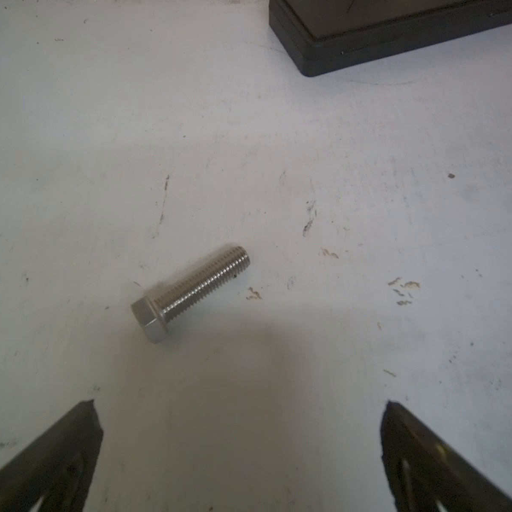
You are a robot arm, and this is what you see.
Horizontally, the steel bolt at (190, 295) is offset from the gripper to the left.
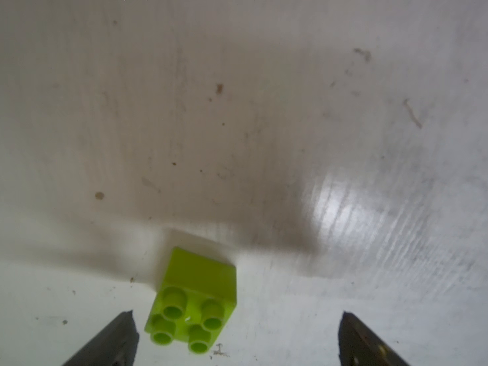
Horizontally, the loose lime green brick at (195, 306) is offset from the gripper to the left.
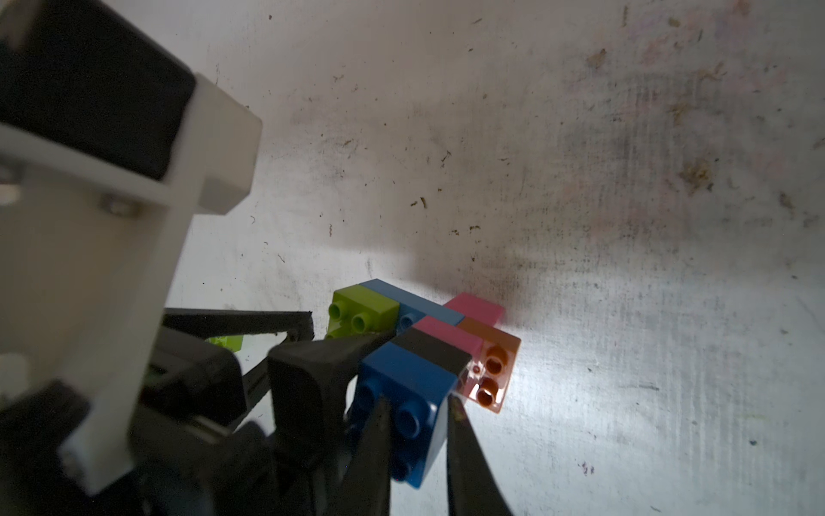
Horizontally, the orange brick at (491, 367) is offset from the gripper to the right.
